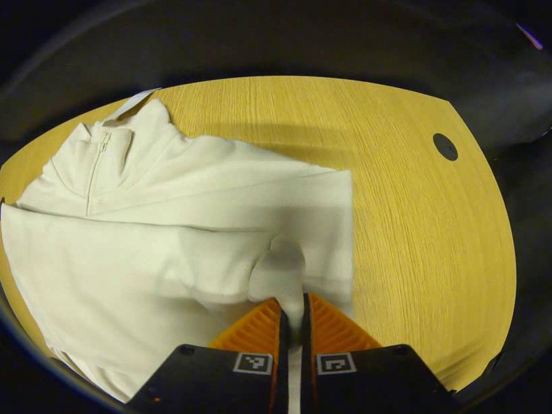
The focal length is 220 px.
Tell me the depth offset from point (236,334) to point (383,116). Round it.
5in
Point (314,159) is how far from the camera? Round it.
8in
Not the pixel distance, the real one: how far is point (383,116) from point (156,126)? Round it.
11in
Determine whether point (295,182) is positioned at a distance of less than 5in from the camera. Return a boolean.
false
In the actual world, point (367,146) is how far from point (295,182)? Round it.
4in
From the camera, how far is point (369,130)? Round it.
9in
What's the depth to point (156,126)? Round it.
8in
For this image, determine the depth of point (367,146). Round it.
8in
